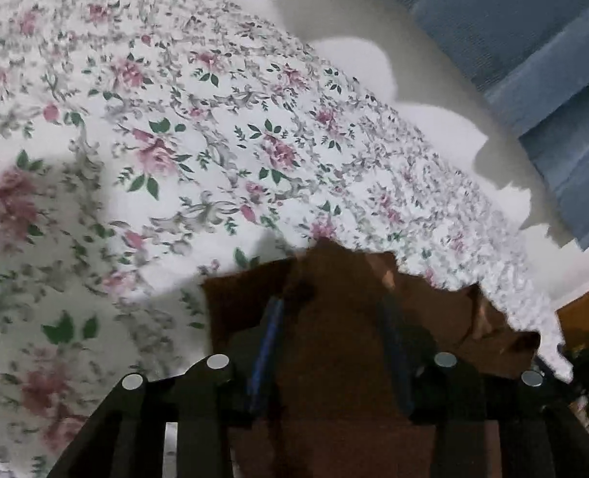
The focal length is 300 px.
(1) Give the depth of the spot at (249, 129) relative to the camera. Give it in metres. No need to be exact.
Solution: 0.24 m
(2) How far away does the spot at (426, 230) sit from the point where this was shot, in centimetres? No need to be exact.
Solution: 35 cm
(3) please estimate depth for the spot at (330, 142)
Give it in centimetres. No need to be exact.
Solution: 31 cm
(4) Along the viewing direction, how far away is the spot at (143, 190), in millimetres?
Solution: 156 mm
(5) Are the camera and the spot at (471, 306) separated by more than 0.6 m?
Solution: nope
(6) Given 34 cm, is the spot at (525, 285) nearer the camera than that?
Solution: nope
